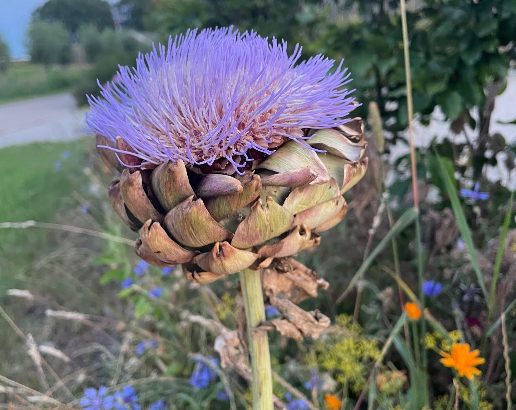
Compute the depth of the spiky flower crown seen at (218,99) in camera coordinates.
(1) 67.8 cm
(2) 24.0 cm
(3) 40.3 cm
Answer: (2) 24.0 cm
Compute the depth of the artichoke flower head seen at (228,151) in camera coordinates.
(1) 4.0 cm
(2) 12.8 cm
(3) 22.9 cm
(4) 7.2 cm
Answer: (3) 22.9 cm
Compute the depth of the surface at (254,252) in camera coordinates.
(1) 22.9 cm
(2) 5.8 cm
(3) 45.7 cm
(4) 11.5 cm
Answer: (1) 22.9 cm
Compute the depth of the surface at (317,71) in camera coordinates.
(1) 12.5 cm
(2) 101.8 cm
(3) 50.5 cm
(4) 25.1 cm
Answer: (4) 25.1 cm
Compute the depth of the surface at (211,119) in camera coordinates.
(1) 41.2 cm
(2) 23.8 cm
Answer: (2) 23.8 cm
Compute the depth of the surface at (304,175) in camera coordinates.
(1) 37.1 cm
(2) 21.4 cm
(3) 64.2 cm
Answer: (2) 21.4 cm
